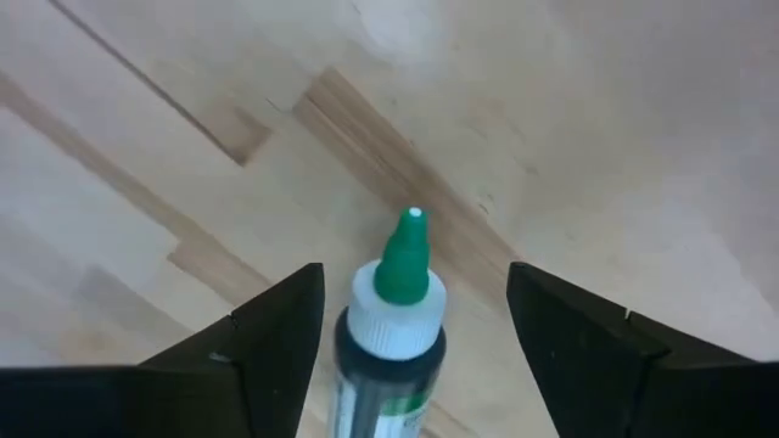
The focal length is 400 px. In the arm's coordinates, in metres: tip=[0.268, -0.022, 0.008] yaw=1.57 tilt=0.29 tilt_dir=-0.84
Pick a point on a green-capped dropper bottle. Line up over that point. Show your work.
Green-capped dropper bottle: at (391, 340)
Spot straight below the gripper: (425, 286)
Gap right in the image ≈ -0.007 m
Gap up in the image ≈ -0.010 m
Image right, in the arm's axes = (cos(yaw), sin(yaw)) = (cos(1.57), sin(1.57)) = (0.001, 1.000)
Image up, in the arm's axes = (-sin(yaw), cos(yaw)) = (-1.000, 0.001)
Move = gap right · image right + gap up · image up = -0.007 · (0.001, 1.000) + (-0.010) · (-1.000, 0.001) = (0.010, -0.007) m
Target = tip + move = (0.268, -0.022) + (0.010, -0.007) = (0.278, -0.029) m
Length of the move = √(0.010² + (-0.007)²) = 0.012 m
Already lined up (within 0.02 m)? 0.012 < 0.02, so yes
